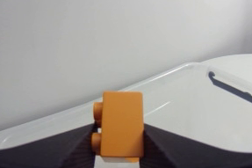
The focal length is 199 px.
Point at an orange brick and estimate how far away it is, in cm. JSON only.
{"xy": [122, 125], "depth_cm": 9.4}
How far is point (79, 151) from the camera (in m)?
0.066
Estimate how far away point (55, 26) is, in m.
0.442
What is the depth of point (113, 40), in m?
0.522
